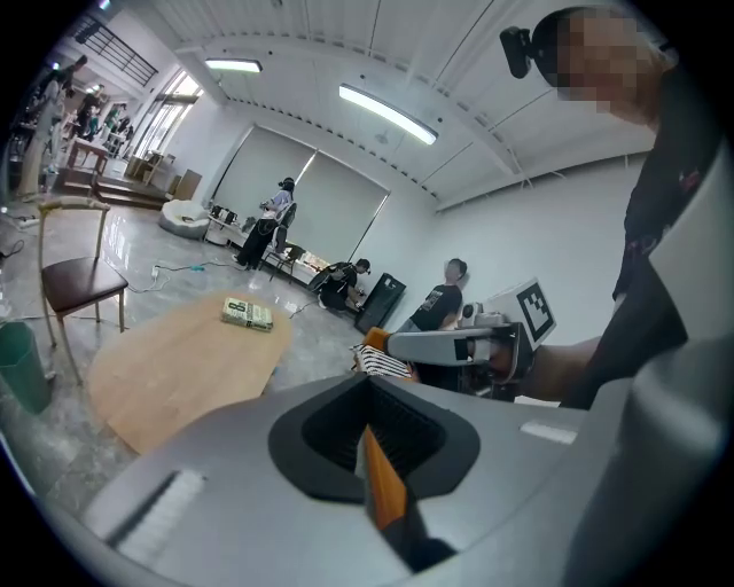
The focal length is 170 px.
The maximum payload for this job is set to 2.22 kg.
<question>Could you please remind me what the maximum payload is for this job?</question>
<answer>It is 2.22 kg.</answer>
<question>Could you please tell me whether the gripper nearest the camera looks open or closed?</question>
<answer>It's hard to tell from this view.</answer>
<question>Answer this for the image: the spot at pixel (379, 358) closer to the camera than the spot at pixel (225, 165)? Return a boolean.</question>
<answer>True</answer>
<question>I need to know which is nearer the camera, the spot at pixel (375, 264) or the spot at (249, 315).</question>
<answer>The spot at (249, 315).</answer>
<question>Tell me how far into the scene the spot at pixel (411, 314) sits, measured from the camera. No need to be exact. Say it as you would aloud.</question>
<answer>Eight feet.</answer>
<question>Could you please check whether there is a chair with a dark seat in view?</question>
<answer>Yes, there is, on the left.</answer>
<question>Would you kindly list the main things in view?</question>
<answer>A wooden table, a green and white package, a chair, a green bin, people, ceiling lights and gripper parts.</answer>
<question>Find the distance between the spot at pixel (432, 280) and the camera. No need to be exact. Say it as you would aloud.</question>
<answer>Eight feet.</answer>
